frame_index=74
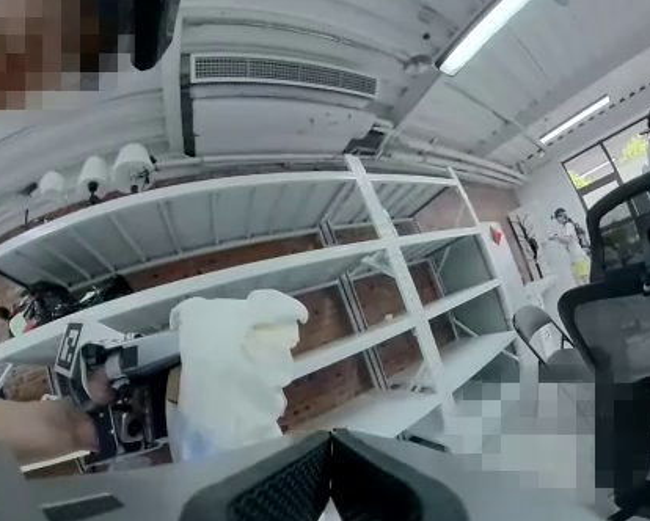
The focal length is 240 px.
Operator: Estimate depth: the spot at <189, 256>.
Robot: 1.36m.
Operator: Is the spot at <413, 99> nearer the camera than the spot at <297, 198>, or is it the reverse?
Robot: The spot at <297, 198>.
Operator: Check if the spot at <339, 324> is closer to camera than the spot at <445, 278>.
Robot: Yes.
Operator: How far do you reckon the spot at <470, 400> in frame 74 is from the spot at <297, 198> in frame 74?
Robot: 1.87m.
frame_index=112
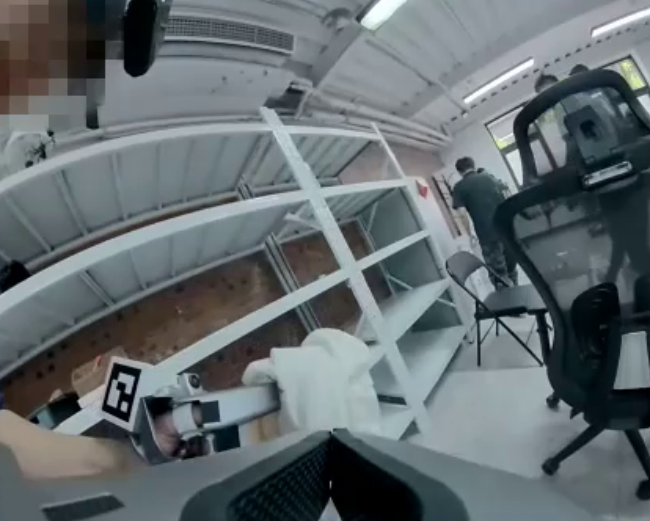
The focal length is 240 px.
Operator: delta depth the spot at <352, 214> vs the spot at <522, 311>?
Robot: 1.05m.
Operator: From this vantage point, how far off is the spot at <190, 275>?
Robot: 1.24m.
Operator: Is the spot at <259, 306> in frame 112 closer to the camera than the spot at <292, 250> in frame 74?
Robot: Yes.
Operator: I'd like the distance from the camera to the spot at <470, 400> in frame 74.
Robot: 1.41m.
